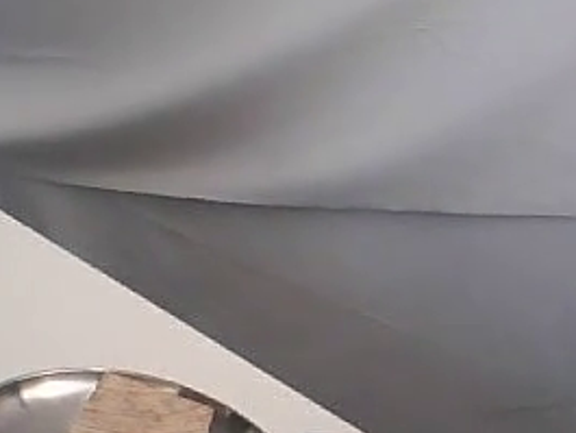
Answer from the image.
From where the picture was taken, the spot at pixel (398, 62) is about 1.33 m away.
The distance separating the spot at pixel (444, 316) and the spot at pixel (211, 122) is roughly 0.41 m.
The camera sees the spot at pixel (211, 122) at a depth of 1.47 m.
Taking depth into account, the spot at pixel (398, 62) and the spot at pixel (437, 35) are 0.06 m apart.
